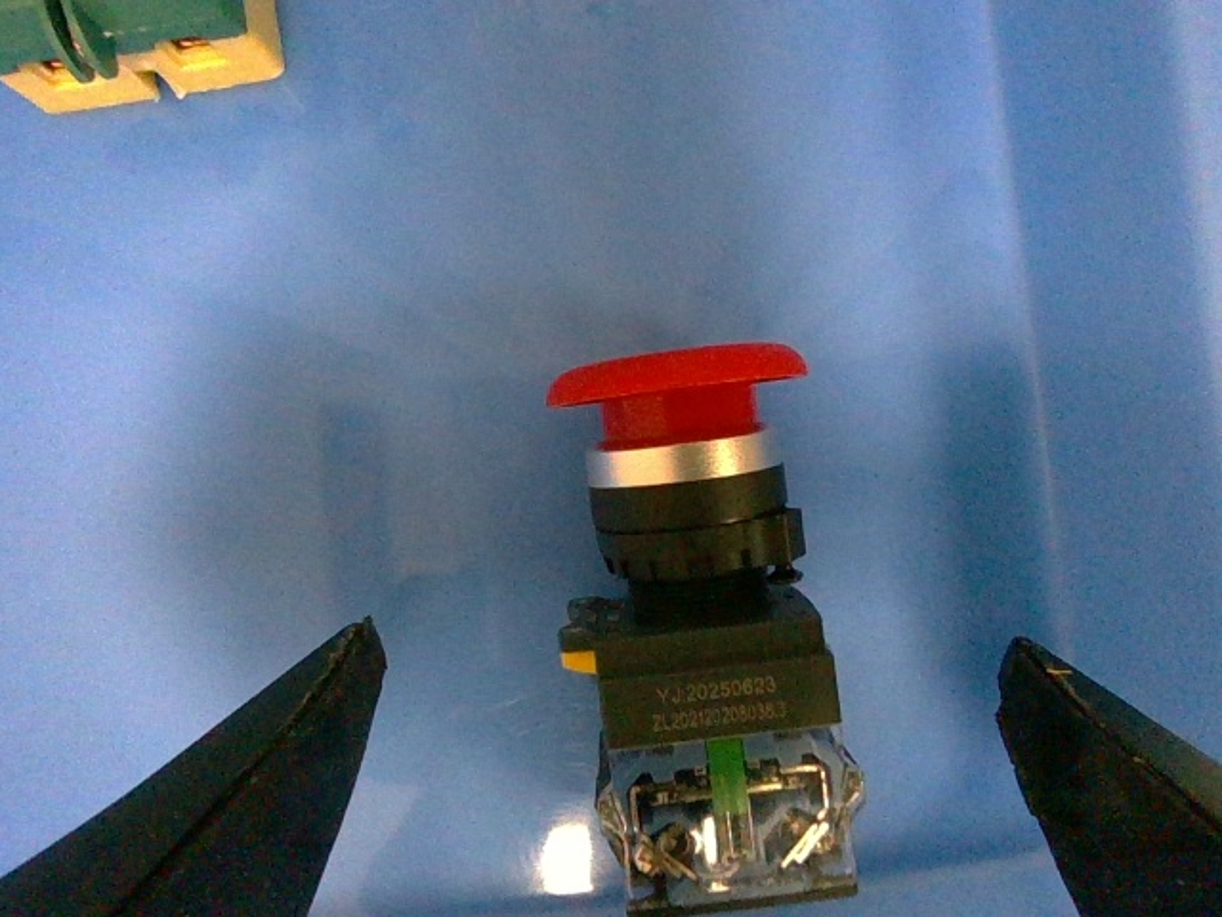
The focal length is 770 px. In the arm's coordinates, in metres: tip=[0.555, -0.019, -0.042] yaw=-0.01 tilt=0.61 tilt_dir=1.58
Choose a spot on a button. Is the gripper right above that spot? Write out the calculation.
Button: at (695, 629)
Spot straight below the gripper: (677, 630)
Offset right in the image: about 0.003 m
Offset up in the image: about 0.001 m
Image right, in the arm's axes = (cos(yaw), sin(yaw)) = (cos(-0.01), sin(-0.01)) = (1.000, -0.010)
Image up, in the arm's axes = (-sin(yaw), cos(yaw)) = (0.010, 1.000)
Move = offset right * image right + offset up * image up = 0.003 * (1.000, -0.010) + 0.001 * (0.010, 1.000) = (0.003, 0.001) m
Goal = tip + move = (0.555, -0.019) + (0.003, 0.001) = (0.558, -0.018) m
Length of the move = sqrt(0.003^2 + 0.001^2) = 0.003 m
Lined up (within 0.02 m)? 0.003 < 0.02, so yes
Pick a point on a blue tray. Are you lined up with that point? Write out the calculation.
Blue tray: at (287, 384)
Spot straight below the gripper: (677, 630)
Offset right in the image: about -0.066 m
Offset up in the image: about 0.038 m
Image right, in the arm's axes = (cos(yaw), sin(yaw)) = (cos(-0.01), sin(-0.01)) = (1.000, -0.010)
Image up, in the arm's axes = (-sin(yaw), cos(yaw)) = (0.010, 1.000)
Move = offset right * image right + offset up * image up = -0.066 * (1.000, -0.010) + 0.038 * (0.010, 1.000) = (-0.066, 0.039) m
Goal = tip + move = (0.555, -0.019) + (-0.066, 0.039) = (0.489, 0.020) m
Length of the move = sqrt((-0.066)^2 + 0.039^2) = 0.077 m
Lined up (within 0.02 m)? 0.077 >= 0.02, so no
